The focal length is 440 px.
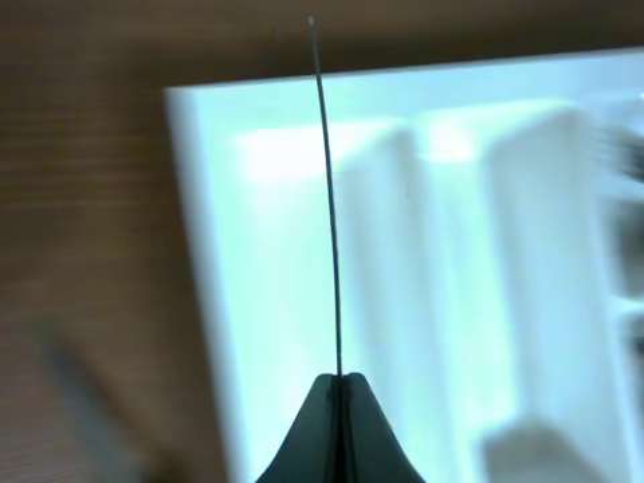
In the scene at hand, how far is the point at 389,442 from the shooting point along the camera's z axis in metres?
0.063

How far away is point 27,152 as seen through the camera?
210 mm

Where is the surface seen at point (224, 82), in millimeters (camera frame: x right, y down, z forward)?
(-49, -80, 223)

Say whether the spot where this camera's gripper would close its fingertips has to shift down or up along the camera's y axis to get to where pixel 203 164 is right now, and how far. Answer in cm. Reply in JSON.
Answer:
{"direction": "up", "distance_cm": 6.4}

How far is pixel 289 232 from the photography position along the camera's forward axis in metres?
0.221

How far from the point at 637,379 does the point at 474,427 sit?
10.0 centimetres

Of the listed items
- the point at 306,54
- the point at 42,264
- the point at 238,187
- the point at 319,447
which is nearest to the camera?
the point at 319,447

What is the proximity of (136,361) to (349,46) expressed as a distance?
0.632 ft

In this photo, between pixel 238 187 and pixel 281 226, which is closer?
pixel 238 187

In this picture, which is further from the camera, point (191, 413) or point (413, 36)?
point (413, 36)

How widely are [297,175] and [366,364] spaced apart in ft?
0.338

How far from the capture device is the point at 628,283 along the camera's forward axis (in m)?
0.216

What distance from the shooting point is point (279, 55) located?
0.227m

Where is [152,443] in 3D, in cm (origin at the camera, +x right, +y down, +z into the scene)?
(-8.1, 9.6, 21.0)

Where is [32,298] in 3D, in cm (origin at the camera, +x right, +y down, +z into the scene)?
(-13.3, 2.6, 20.7)

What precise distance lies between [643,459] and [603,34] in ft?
0.773

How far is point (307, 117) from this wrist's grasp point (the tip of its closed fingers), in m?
0.117

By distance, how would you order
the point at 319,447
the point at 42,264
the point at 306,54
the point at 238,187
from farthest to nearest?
the point at 306,54
the point at 42,264
the point at 238,187
the point at 319,447

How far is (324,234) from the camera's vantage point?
0.224m

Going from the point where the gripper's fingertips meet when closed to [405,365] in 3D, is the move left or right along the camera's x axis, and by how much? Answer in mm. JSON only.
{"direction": "right", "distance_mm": 40}

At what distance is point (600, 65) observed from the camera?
7.68 inches

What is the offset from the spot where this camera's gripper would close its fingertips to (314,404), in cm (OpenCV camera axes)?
(-0.5, -0.5, -1.8)

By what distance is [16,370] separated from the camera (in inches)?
8.05

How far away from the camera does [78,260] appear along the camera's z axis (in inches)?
8.28

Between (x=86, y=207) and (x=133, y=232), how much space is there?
24 mm

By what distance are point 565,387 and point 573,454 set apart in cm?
3.6
